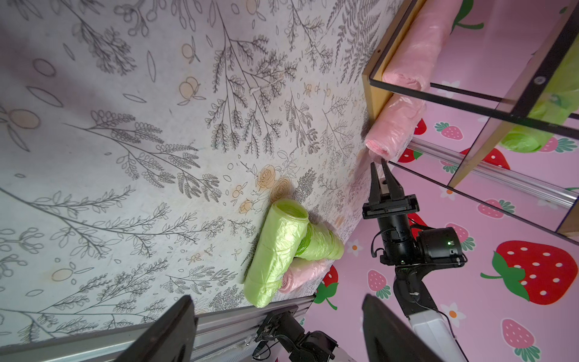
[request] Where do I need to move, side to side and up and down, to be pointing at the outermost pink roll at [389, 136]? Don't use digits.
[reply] Right nineteen centimetres; up zero centimetres
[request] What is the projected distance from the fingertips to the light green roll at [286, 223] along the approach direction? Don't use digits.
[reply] Thirteen centimetres
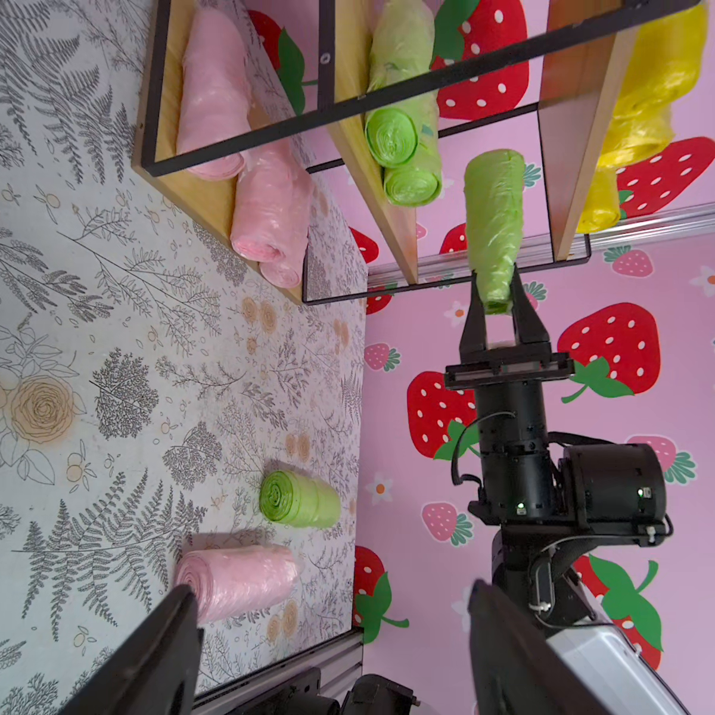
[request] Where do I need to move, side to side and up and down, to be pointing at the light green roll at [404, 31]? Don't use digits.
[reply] Right five centimetres; up seventeen centimetres
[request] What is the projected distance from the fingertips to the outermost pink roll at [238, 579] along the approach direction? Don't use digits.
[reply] Seventeen centimetres
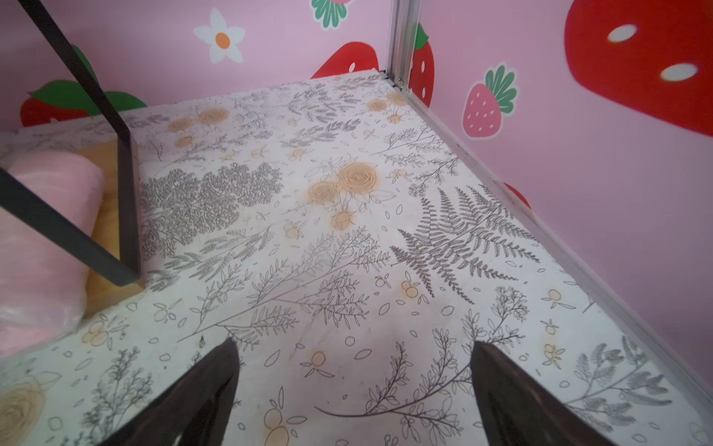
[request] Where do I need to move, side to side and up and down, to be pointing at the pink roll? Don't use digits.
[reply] Left twenty-two centimetres; up three centimetres
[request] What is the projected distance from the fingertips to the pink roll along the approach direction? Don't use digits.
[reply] Twelve centimetres
